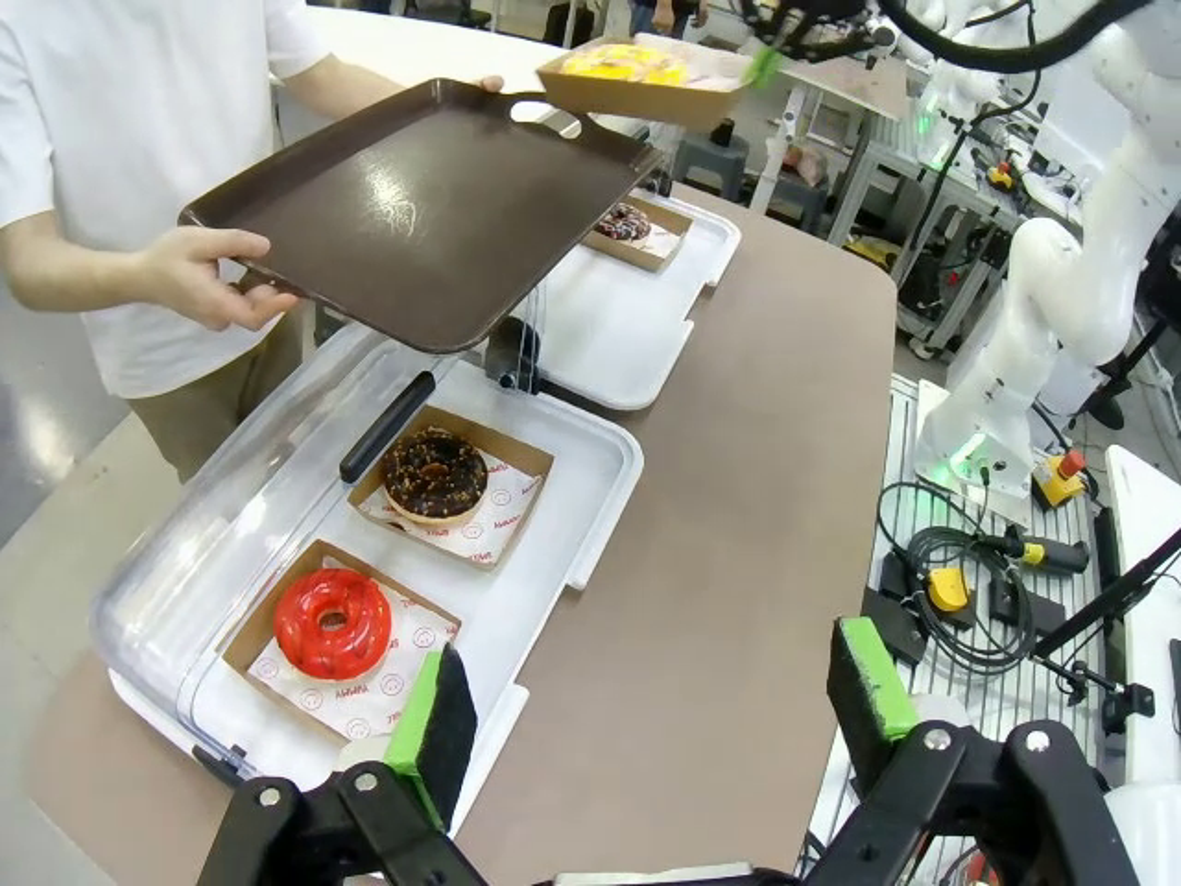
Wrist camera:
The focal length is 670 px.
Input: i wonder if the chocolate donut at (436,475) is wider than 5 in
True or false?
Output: false
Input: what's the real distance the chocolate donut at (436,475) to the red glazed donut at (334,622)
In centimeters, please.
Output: 15.6 cm
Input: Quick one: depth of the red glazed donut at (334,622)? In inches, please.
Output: 19.1 in
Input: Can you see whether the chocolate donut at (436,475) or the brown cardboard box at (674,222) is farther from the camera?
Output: the brown cardboard box
